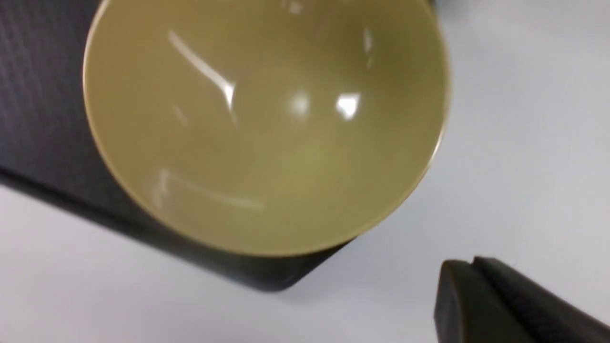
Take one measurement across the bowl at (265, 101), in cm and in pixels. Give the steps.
Actual size ≈ 21.5 cm
Opposite edges: (90, 128), (442, 128)
Size in the image = 442 − 90 = 352 px
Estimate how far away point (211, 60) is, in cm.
32.5
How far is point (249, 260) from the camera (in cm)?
33.3
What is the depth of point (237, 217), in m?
0.284
